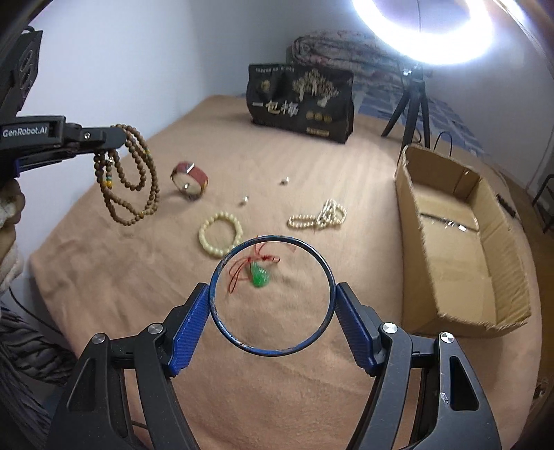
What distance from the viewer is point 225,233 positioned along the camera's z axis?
0.252 metres

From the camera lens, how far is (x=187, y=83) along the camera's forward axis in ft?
1.668

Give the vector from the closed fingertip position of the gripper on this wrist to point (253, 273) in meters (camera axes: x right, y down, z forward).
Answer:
(-0.021, 0.008, 0.083)

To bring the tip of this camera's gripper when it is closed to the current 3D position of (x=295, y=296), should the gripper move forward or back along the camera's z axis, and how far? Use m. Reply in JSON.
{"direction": "forward", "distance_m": 0.068}

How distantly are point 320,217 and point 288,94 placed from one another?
11.46 inches

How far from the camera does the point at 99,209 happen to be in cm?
30.8

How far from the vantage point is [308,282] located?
20.6cm

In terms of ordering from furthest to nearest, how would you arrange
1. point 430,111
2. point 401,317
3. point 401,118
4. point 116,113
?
point 430,111
point 401,118
point 116,113
point 401,317

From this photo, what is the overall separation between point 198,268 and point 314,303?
129 mm

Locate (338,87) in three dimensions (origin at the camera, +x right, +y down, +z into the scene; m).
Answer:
(0.121, -0.265, 0.316)

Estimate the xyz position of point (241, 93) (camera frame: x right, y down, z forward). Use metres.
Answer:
(-0.131, -0.564, 0.747)

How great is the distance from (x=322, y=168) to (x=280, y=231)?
0.147 metres

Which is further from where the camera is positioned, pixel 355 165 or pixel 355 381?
pixel 355 165

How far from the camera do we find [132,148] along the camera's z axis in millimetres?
149

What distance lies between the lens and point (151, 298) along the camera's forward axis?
0.663 ft

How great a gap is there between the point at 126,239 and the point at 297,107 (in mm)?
394

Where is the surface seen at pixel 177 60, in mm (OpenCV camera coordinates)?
(-278, -497, 430)

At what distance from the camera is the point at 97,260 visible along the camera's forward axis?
23.7 cm

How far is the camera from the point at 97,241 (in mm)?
259

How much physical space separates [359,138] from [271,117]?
197mm

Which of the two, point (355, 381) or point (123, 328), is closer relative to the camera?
point (355, 381)

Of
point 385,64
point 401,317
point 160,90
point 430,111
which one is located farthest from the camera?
point 385,64

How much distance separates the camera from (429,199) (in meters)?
0.261

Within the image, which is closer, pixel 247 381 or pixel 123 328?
pixel 247 381

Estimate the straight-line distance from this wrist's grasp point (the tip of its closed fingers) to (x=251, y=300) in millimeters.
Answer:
79

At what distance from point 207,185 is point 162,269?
5.90 inches

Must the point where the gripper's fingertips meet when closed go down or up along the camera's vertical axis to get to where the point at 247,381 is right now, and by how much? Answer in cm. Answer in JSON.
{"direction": "down", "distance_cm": 9.4}
